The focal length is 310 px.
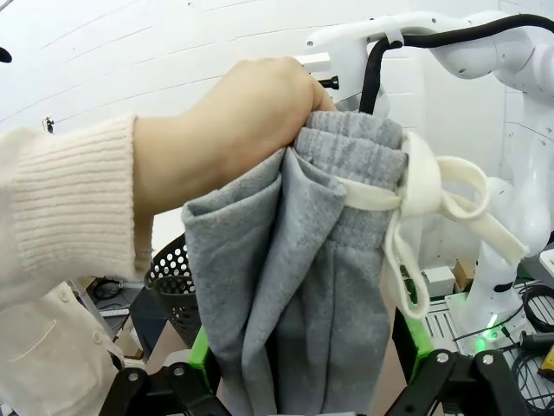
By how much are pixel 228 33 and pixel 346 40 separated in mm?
1328

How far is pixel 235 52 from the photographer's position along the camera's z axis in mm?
1497

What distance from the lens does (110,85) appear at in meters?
1.593

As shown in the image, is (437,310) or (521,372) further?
(437,310)

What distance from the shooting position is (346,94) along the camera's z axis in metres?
0.392

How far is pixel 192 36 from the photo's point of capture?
4.807 feet

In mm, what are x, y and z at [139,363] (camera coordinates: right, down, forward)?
(-711, 792, 1400)

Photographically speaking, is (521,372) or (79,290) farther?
(79,290)

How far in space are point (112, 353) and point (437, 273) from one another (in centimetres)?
155.1

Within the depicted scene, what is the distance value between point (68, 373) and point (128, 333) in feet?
4.843

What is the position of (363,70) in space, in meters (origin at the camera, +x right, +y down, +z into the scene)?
(0.123, -0.196, 0.393)

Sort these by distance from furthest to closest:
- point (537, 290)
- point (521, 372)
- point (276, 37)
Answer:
point (276, 37) → point (537, 290) → point (521, 372)

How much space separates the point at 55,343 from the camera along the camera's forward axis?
42.8 cm

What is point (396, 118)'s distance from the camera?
154.3cm

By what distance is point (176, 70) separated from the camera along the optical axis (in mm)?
1550

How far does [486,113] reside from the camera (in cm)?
143.5

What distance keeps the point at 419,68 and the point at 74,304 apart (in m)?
1.726
